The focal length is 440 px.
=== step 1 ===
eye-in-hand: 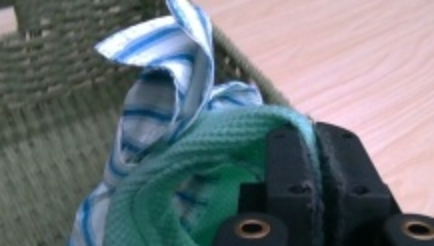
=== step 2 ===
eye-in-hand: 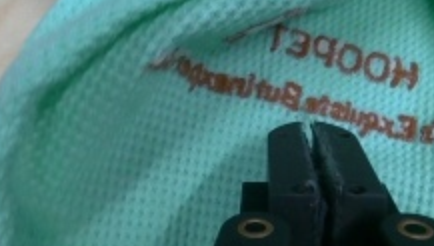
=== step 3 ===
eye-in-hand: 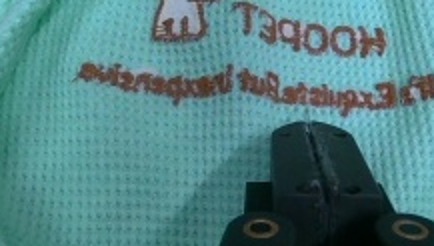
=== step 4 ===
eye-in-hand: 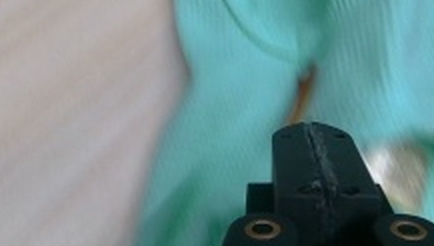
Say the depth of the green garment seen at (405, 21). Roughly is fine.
14 cm
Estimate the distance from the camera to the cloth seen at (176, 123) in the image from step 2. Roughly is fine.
9 cm
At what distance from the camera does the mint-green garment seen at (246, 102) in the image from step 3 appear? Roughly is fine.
11 cm
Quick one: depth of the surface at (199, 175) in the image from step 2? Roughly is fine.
9 cm
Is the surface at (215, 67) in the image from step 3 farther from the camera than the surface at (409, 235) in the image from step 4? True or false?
true
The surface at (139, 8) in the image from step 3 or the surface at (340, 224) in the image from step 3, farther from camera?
the surface at (139, 8) in the image from step 3
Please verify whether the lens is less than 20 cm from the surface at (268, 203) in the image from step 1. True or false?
true
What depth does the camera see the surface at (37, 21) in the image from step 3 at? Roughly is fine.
11 cm
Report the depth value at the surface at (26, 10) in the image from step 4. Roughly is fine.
18 cm
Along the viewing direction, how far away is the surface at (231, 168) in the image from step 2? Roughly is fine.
9 cm
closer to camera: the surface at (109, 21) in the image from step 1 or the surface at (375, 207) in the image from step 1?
the surface at (375, 207) in the image from step 1
